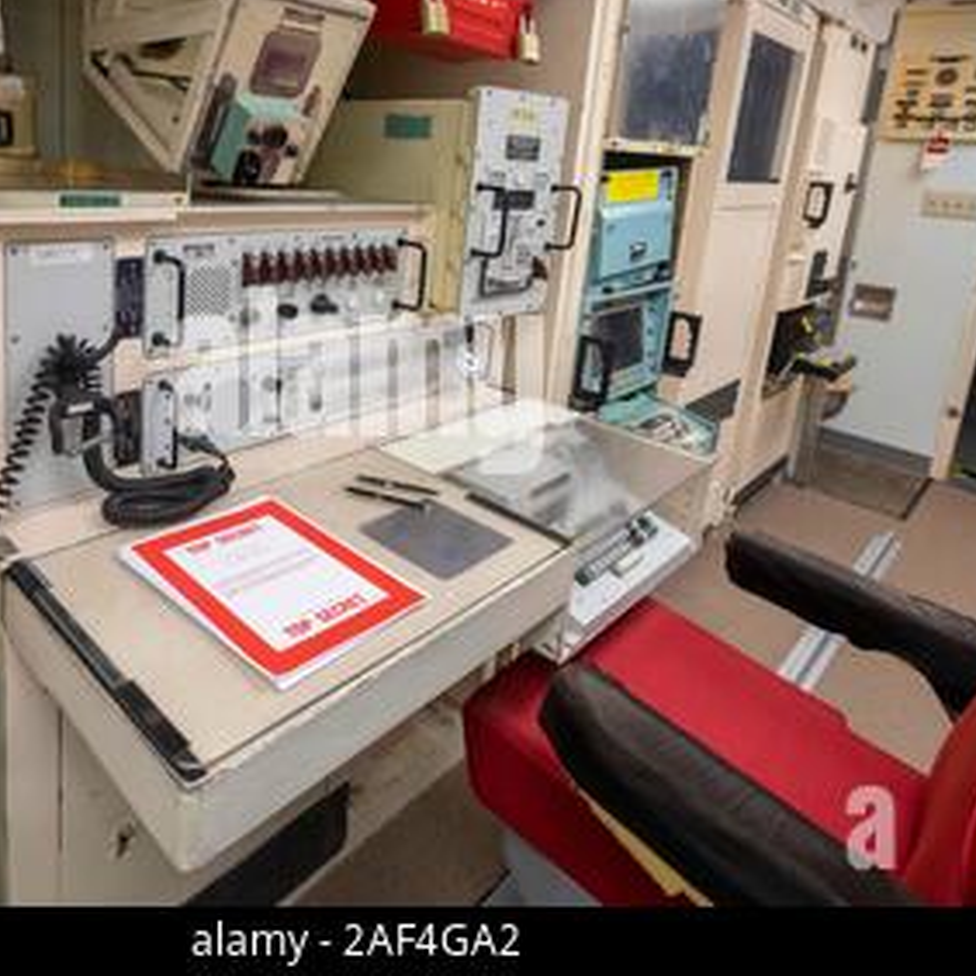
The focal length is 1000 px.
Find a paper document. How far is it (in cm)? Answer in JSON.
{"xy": [275, 586], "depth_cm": 93.7}
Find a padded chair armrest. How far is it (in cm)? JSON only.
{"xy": [700, 804], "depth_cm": 75.9}
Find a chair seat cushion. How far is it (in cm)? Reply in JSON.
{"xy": [693, 707], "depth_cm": 107.0}
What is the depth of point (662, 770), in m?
0.79
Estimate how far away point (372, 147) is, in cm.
146.3
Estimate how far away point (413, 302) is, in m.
1.41
